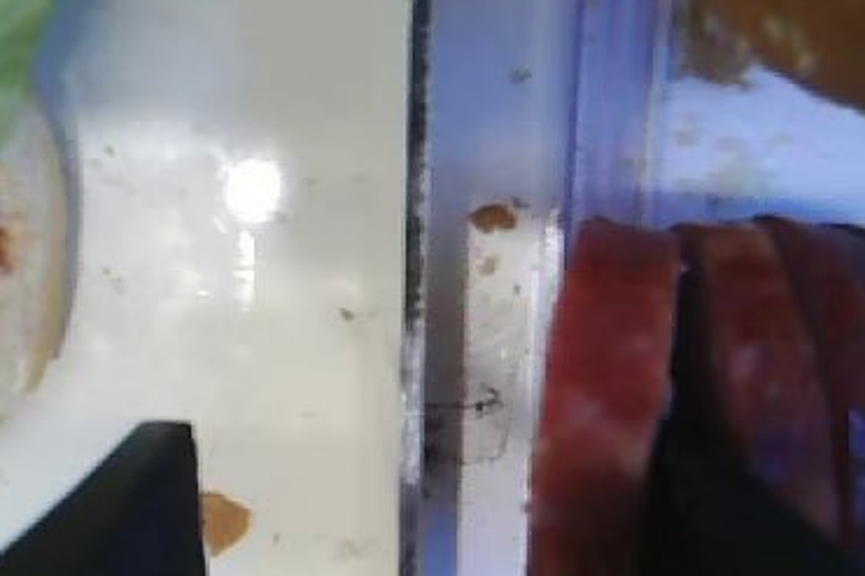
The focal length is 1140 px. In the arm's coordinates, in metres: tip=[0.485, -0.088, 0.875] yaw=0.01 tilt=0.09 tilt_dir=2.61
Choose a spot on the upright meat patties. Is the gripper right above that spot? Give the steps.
Upright meat patties: pixel (605, 469)
Where the gripper would land: (452, 286)
Error right in the picture ≈ 0.018 m
Error up in the picture ≈ 0.009 m (measured parallel to the ground, though from here the point appears below the landing spot)
Picture right, in the arm's axes = (cos(yaw), sin(yaw)) = (cos(0.01), sin(0.01)) = (1.000, 0.010)
Picture up, in the arm's axes = (-sin(yaw), cos(yaw)) = (-0.010, 1.000)
Move = error right · picture right + error up · picture up = 0.018 · (1.000, 0.010) + 0.009 · (-0.010, 1.000) = (0.018, 0.009) m
Target = tip + move = (0.485, -0.088) + (0.018, 0.009) = (0.503, -0.079) m
Distance to move = √(0.018² + 0.009²) = 0.02012 m
Lined up (within 0.02 m)? 0.02012 ≥ 0.02, so no
